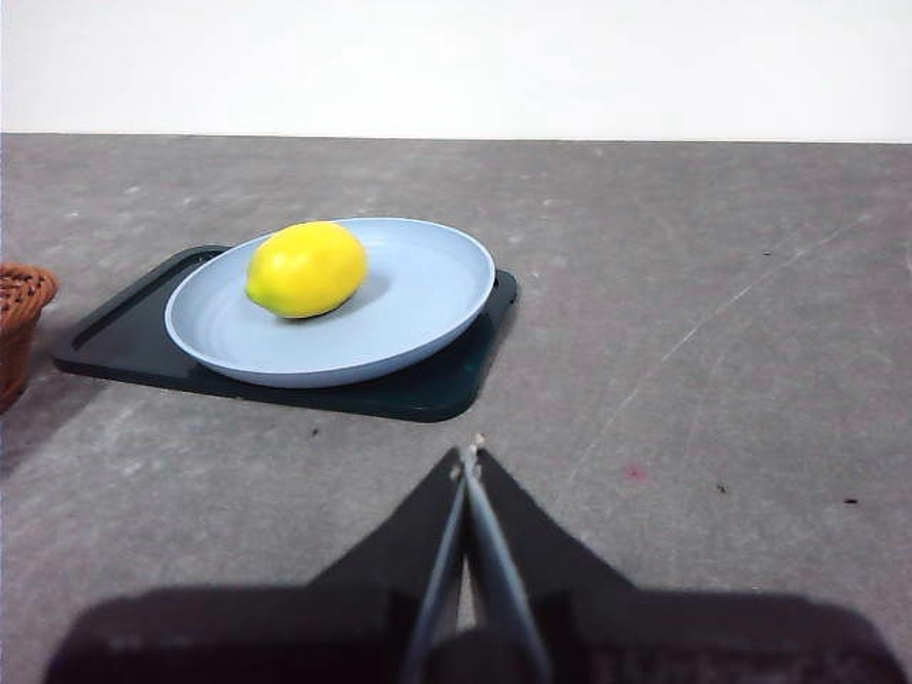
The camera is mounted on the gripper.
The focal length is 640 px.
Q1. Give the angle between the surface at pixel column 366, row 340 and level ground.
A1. Approximately 1°

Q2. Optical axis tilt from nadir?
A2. Approximately 57°

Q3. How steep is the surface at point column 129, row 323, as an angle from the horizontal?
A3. Approximately 1°

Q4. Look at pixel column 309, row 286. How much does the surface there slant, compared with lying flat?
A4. Approximately 81°

